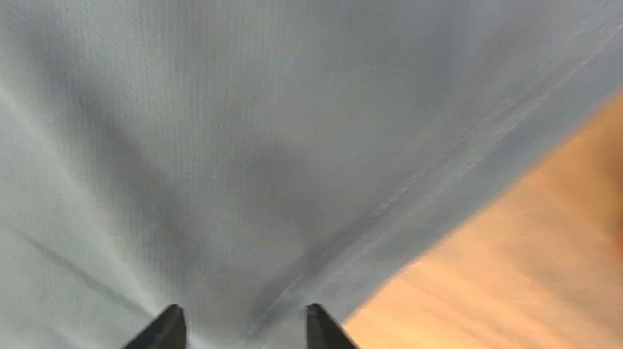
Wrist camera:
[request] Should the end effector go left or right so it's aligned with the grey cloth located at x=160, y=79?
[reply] Left.
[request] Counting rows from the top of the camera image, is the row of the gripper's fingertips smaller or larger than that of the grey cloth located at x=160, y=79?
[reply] Larger.
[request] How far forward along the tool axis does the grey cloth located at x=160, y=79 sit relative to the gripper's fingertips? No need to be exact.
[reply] 4 cm.
